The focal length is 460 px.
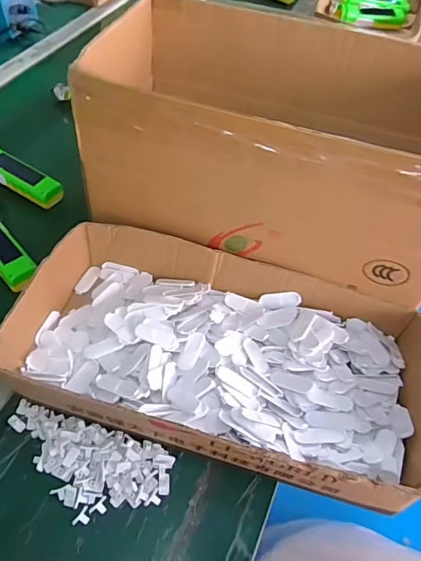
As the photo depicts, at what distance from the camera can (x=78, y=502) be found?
42.2cm

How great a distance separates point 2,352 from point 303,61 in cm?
48.4

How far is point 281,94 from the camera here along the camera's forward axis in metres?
0.631

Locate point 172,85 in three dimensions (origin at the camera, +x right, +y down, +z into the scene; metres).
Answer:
(-0.055, -0.273, 0.666)

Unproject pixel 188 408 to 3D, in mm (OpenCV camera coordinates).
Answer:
(-22, 126, 447)

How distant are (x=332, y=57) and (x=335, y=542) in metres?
0.642

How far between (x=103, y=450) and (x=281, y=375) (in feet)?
0.666

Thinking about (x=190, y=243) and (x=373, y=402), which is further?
(x=190, y=243)

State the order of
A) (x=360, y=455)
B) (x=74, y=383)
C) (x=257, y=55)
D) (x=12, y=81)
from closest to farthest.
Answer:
(x=360, y=455)
(x=74, y=383)
(x=257, y=55)
(x=12, y=81)

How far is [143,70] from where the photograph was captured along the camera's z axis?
63.9 cm

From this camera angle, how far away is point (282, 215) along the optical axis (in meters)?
0.509

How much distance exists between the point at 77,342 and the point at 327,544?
0.463 m

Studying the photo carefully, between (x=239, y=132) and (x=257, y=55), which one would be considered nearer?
(x=239, y=132)

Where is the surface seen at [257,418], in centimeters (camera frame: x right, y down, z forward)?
(4.7, 13.7, 45.1)

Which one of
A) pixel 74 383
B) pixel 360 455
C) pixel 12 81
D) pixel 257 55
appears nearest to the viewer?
pixel 360 455

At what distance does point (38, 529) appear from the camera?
406 millimetres

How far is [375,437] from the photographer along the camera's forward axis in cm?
45.5

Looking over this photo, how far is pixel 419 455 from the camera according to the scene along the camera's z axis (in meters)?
0.429

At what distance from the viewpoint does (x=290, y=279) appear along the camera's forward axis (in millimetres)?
555

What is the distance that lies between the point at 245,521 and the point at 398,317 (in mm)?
283

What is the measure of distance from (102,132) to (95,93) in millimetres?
43

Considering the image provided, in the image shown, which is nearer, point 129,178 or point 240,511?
point 240,511

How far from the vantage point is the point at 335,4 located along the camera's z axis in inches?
47.45
